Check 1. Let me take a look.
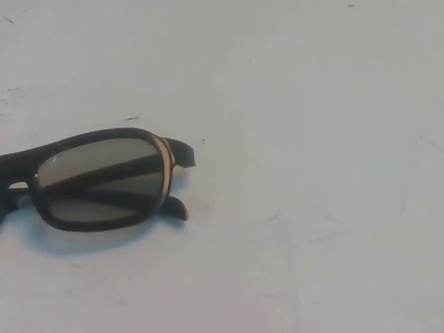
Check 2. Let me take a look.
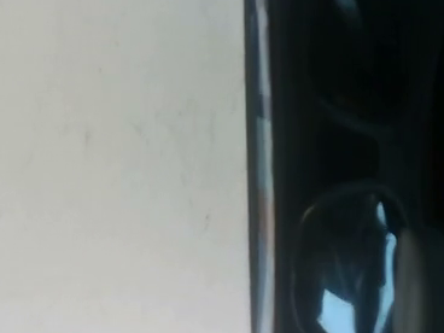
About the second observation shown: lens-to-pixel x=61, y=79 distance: 237 mm
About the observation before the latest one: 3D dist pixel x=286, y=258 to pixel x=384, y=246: 43 mm
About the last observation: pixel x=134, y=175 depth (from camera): 242 mm
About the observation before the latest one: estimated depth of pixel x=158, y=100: 415 mm
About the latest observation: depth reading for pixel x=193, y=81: 239 mm
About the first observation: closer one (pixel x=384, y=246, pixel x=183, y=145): pixel x=384, y=246
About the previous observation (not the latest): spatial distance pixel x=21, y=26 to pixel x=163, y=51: 108 mm
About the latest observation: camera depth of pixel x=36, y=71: 236 mm
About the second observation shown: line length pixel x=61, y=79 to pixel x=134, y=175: 39 mm
